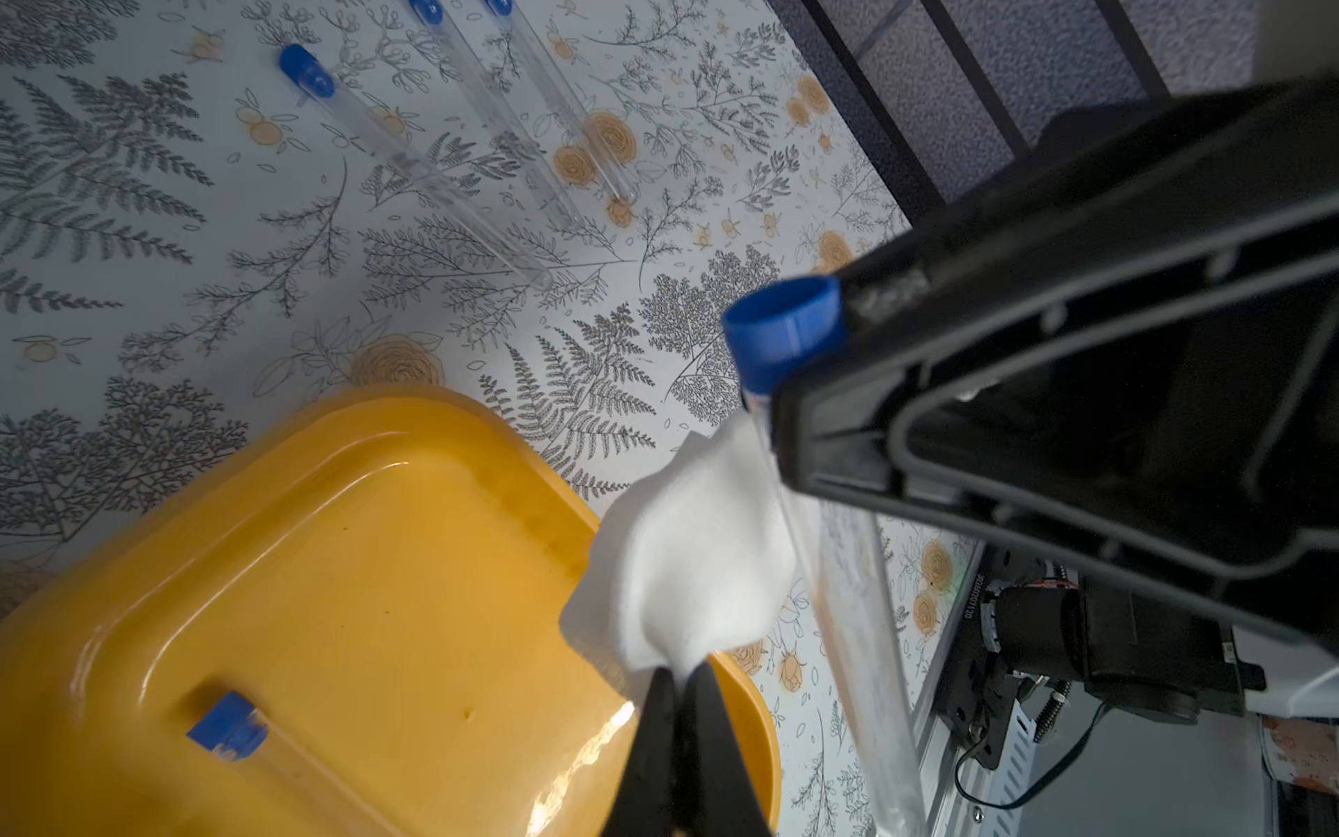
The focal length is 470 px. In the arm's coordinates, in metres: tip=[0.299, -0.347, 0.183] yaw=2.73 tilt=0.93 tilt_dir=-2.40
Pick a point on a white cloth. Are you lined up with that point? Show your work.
White cloth: pixel (685, 582)
Where the gripper would land if it went straight down: (517, 635)
Offset right in the picture ≈ -0.004 m
Offset up in the picture ≈ 0.018 m
Picture right, in the arm's axes = (cos(yaw), sin(yaw)) = (cos(2.73), sin(2.73)) = (-0.916, 0.400)
Picture up, in the arm's axes = (-sin(yaw), cos(yaw)) = (-0.400, -0.916)
Move = offset right × picture right + offset up × picture up = -0.004 × (-0.916, 0.400) + 0.018 × (-0.400, -0.916) = (-0.004, -0.018) m
Target = tip + move = (0.299, -0.347) + (-0.004, -0.018) = (0.295, -0.365) m
Length of the move = √((-0.004)² + (-0.018)²) = 0.018 m
Lined up (within 0.02 m)? 0.018 < 0.02, so yes
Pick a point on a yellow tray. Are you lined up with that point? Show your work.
Yellow tray: pixel (356, 577)
Where the gripper would land if it went straight down: (517, 635)
Offset right in the picture ≈ -0.071 m
Offset up in the picture ≈ 0.023 m
Picture right, in the arm's axes = (cos(yaw), sin(yaw)) = (cos(2.73), sin(2.73)) = (-0.916, 0.400)
Picture up, in the arm's axes = (-sin(yaw), cos(yaw)) = (-0.400, -0.916)
Move = offset right × picture right + offset up × picture up = -0.071 × (-0.916, 0.400) + 0.023 × (-0.400, -0.916) = (0.056, -0.049) m
Target = tip + move = (0.299, -0.347) + (0.056, -0.049) = (0.355, -0.396) m
Length of the move = √(0.056² + (-0.049)²) = 0.074 m
Lined up (within 0.02 m)? 0.074 ≥ 0.02, so no
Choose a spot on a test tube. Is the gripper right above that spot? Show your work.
Test tube: pixel (300, 65)
Where the gripper would land if it went straight down: (517, 635)
Offset right in the picture ≈ -0.138 m
Offset up in the picture ≈ 0.249 m
Picture right, in the arm's axes = (cos(yaw), sin(yaw)) = (cos(2.73), sin(2.73)) = (-0.916, 0.400)
Picture up, in the arm's axes = (-sin(yaw), cos(yaw)) = (-0.400, -0.916)
Move = offset right × picture right + offset up × picture up = -0.138 × (-0.916, 0.400) + 0.249 × (-0.400, -0.916) = (0.027, -0.283) m
Target = tip + move = (0.299, -0.347) + (0.027, -0.283) = (0.326, -0.630) m
Length of the move = √(0.027² + (-0.283)²) = 0.284 m
Lined up (within 0.02 m)? 0.284 ≥ 0.02, so no
